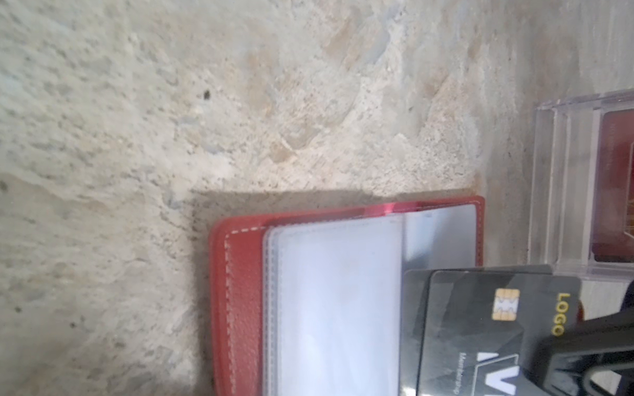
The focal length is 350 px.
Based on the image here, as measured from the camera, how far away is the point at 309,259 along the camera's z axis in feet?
0.343

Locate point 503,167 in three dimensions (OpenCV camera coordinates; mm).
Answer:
(99, -13, 229)

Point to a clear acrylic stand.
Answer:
(561,176)

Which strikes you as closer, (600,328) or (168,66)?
(168,66)

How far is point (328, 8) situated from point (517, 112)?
16.4 centimetres

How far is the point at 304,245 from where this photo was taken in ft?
0.338

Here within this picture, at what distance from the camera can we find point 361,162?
5.12 inches

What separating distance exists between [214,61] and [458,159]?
5.30 inches

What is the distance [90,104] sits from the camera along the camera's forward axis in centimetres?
6.3

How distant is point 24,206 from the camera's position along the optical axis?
5.3 centimetres

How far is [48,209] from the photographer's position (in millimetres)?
56

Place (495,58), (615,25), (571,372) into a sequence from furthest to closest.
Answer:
(615,25) → (495,58) → (571,372)

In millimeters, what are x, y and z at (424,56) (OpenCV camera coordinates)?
(39, -51, 161)

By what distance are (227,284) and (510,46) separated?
0.210 m

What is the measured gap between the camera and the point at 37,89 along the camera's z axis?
0.184 ft

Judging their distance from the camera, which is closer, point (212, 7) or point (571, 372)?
point (212, 7)

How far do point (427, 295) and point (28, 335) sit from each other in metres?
0.131

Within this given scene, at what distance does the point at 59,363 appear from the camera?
0.055 metres
